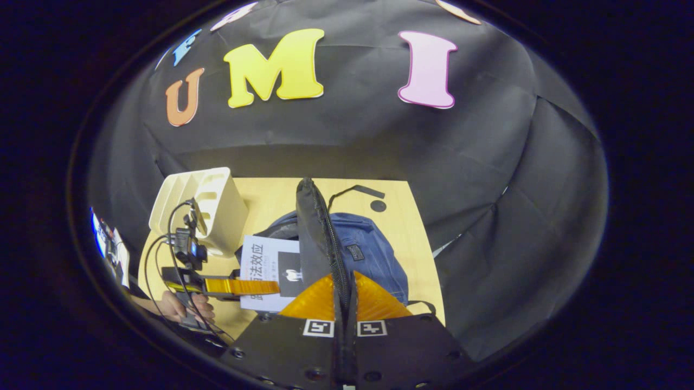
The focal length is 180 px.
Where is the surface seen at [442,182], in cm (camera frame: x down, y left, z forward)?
(-13.6, -39.6, 63.3)

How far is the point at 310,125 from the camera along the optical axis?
0.513m

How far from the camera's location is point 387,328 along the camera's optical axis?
6.2 cm

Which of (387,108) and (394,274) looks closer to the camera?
(394,274)

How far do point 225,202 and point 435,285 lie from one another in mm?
659

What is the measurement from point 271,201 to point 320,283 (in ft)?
1.937

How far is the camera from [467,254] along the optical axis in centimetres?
79.5

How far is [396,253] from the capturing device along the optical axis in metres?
0.498

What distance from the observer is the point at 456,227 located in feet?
2.643

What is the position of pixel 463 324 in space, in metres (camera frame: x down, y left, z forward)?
(0.780, -0.730, 0.678)

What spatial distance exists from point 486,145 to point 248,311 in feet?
3.199

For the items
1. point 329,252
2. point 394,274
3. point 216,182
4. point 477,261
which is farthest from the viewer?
point 477,261

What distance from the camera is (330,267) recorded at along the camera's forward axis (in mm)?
135

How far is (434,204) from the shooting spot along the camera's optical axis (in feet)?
2.420

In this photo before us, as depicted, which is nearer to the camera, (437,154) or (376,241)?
(376,241)

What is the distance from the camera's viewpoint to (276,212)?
1.983ft

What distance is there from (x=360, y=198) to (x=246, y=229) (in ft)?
1.412

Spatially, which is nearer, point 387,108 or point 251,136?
point 387,108

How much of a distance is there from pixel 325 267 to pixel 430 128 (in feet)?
1.842

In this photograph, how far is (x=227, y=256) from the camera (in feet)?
1.508

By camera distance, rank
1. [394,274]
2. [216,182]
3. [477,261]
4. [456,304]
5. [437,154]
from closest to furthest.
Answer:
[394,274]
[216,182]
[437,154]
[477,261]
[456,304]

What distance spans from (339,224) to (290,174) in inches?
14.69

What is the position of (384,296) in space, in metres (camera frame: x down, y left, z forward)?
(0.061, -0.026, 0.100)
